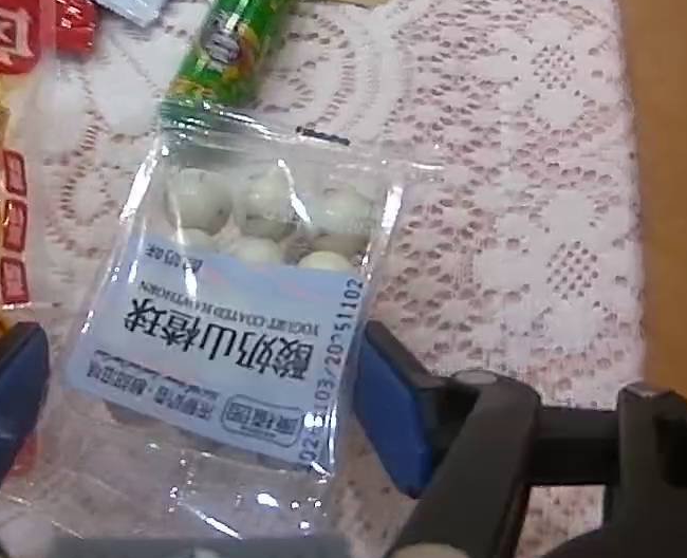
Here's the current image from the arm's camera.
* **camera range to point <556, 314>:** 20 cm
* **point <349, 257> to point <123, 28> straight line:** 16 cm
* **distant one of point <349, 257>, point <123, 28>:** Point <123, 28>
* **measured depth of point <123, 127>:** 24 cm
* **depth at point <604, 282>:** 21 cm
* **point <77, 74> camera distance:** 26 cm
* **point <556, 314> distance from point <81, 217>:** 14 cm
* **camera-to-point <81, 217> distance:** 23 cm
